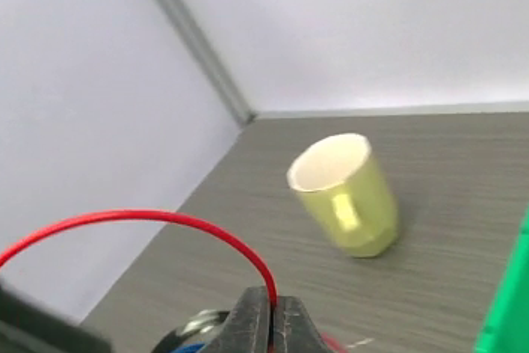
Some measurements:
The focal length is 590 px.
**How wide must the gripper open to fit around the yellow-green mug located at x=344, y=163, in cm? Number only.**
7.7

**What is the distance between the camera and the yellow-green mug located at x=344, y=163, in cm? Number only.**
57.7

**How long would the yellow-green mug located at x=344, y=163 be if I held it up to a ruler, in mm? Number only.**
128

